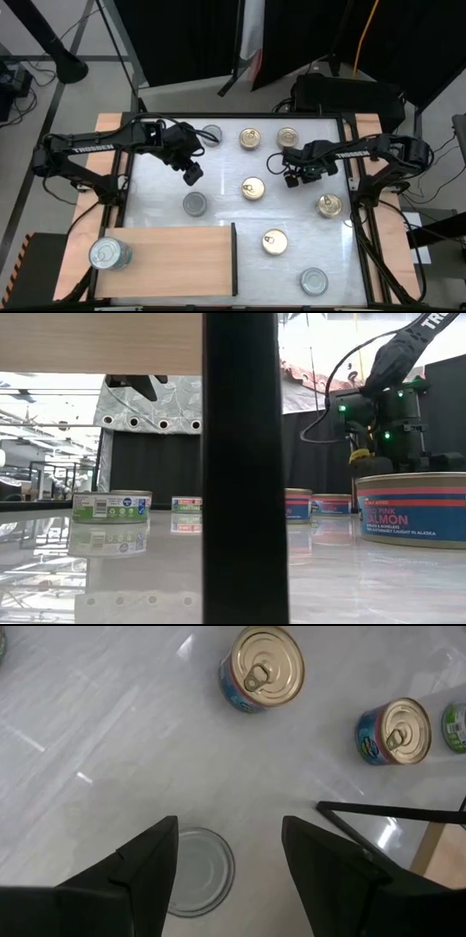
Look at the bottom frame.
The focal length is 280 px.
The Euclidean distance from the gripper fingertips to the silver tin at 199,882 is 17.4 centimeters.
